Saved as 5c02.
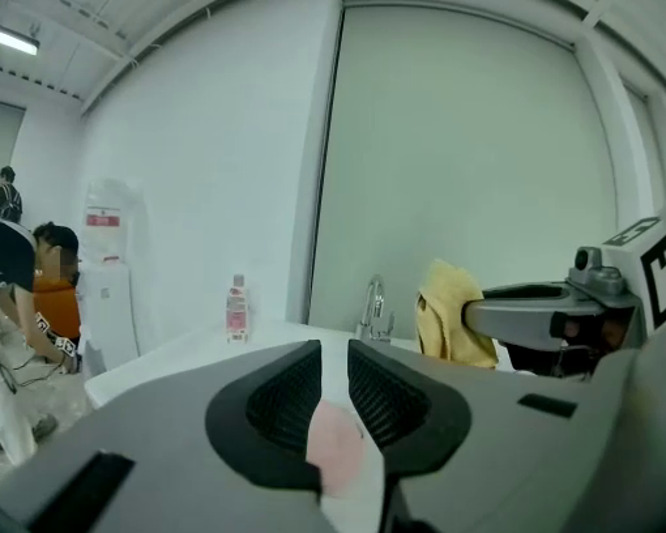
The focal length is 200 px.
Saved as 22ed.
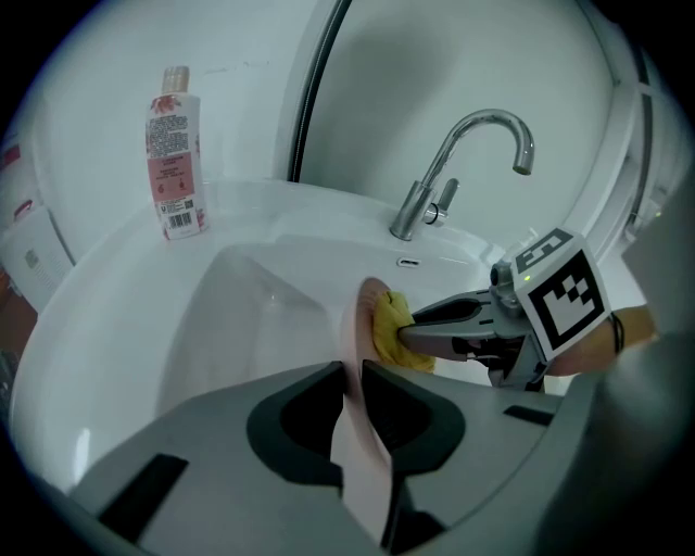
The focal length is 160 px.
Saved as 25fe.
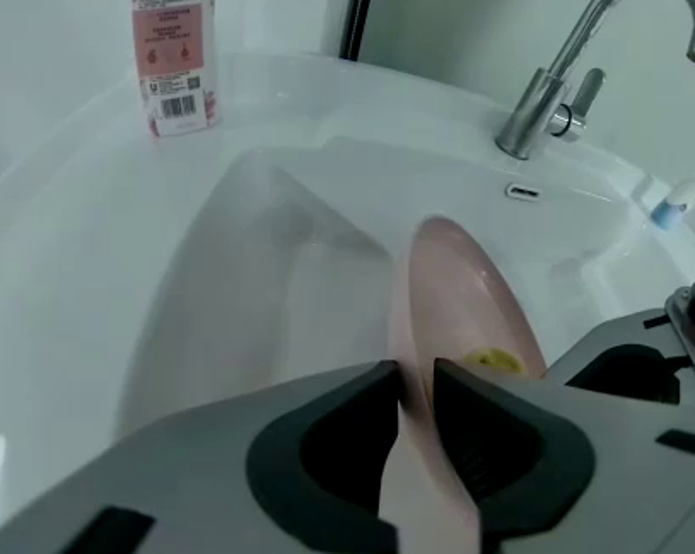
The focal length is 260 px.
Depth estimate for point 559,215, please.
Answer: ~0.256 m
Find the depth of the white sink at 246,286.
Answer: ~0.225 m
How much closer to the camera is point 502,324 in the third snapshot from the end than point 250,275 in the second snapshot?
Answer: 0.105 m
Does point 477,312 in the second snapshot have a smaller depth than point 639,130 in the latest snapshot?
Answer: yes
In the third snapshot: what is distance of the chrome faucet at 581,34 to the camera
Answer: ~0.115 m
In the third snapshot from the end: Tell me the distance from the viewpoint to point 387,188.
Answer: ~0.686 m
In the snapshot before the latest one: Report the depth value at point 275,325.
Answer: ~0.243 m
